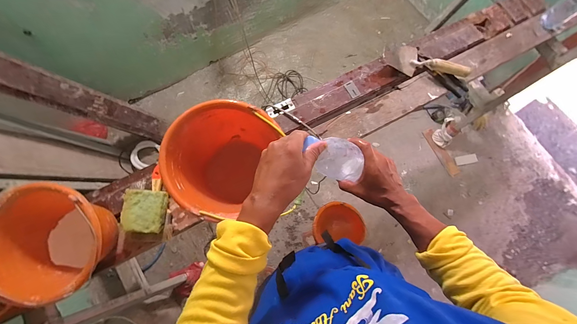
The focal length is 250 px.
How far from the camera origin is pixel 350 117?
80.2cm

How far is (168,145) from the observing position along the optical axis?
561mm

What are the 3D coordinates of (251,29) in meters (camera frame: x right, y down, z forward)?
(-0.231, -0.836, 1.561)

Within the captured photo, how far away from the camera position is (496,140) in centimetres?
155.4

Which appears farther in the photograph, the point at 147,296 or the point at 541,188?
the point at 541,188

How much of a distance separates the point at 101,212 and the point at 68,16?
2.961 feet

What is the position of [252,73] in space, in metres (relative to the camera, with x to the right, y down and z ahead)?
(-0.238, -0.582, 1.623)

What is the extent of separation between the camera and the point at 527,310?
1.060 ft

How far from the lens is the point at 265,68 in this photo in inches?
65.03

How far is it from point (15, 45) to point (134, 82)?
0.498 metres

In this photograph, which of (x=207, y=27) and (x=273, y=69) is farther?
(x=273, y=69)

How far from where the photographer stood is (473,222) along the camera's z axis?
1.427 meters

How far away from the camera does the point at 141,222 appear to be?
2.171ft

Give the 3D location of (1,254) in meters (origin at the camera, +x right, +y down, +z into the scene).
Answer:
(-0.650, 0.209, 0.560)

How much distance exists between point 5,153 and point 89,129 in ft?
1.961

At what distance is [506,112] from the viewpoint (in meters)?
1.593

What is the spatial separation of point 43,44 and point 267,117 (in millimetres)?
1152

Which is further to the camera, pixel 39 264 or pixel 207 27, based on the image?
pixel 207 27

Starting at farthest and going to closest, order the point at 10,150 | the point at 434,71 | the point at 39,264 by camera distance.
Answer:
the point at 10,150, the point at 434,71, the point at 39,264

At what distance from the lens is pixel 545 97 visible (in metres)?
1.791

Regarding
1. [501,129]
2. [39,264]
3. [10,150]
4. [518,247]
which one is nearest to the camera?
[39,264]

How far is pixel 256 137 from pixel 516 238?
1.633 m

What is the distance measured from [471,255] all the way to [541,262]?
1.517 m
